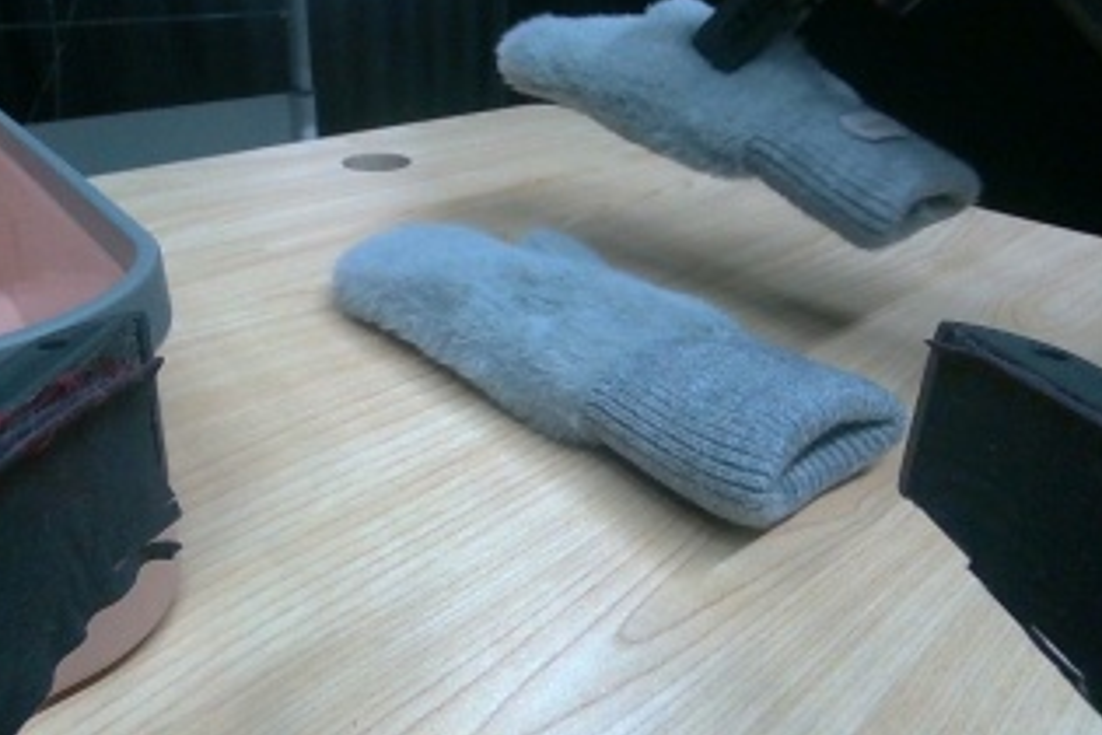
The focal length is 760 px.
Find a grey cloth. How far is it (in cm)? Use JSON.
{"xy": [767, 120], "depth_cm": 30.2}
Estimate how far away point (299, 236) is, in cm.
41.8
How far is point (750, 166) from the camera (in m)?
0.309
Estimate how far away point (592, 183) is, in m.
0.505
